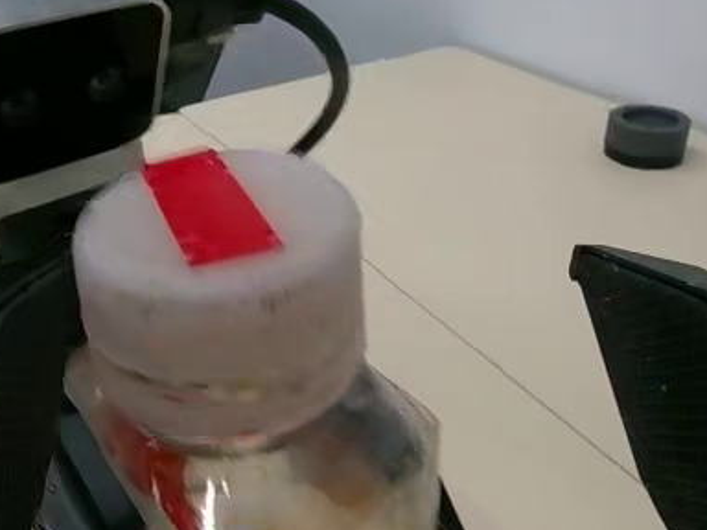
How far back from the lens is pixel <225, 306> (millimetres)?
87 mm.
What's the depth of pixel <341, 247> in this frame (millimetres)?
96 mm.
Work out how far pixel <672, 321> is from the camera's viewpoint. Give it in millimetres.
85 mm.
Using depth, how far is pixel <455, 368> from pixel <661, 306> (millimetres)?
331 mm.
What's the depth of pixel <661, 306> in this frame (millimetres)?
87 mm.
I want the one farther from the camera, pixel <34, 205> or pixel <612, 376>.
Pixel <34, 205>.
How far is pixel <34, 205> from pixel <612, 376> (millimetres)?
113 mm.
